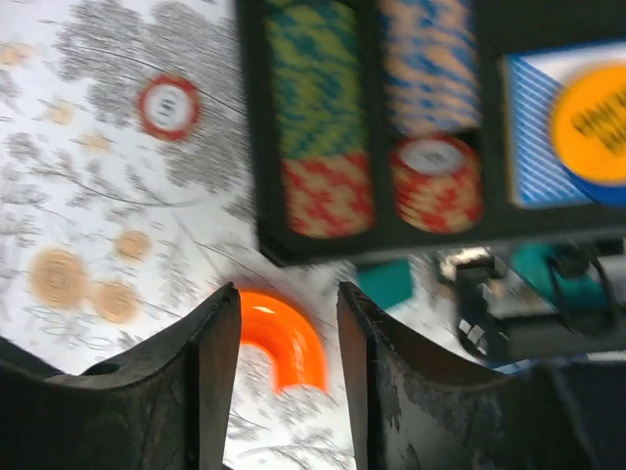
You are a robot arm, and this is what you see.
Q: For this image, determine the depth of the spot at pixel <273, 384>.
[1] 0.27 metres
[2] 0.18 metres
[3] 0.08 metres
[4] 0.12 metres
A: 1
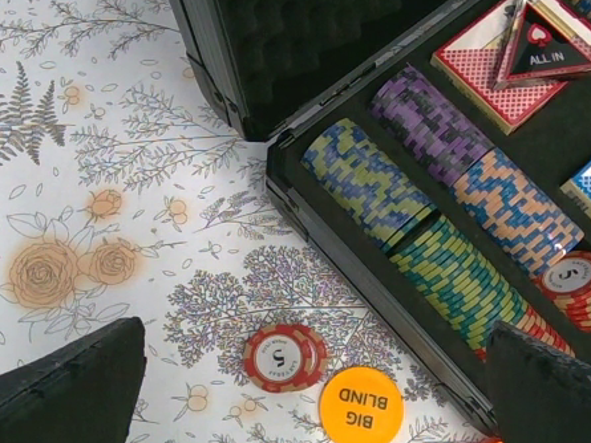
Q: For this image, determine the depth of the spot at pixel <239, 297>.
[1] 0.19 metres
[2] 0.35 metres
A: 2
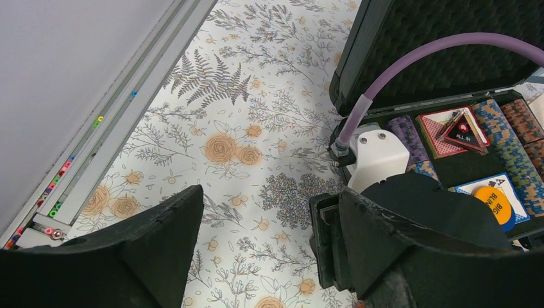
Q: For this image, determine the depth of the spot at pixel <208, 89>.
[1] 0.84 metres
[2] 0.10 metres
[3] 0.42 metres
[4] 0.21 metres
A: 3
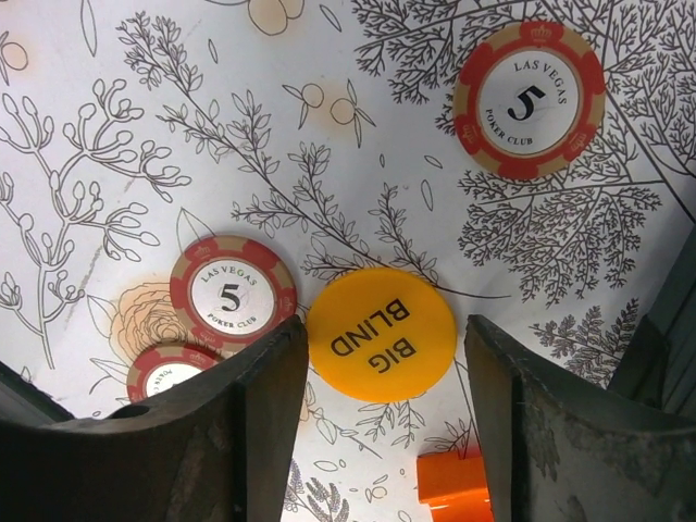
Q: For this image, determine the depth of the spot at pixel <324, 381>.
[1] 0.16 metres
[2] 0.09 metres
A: 1
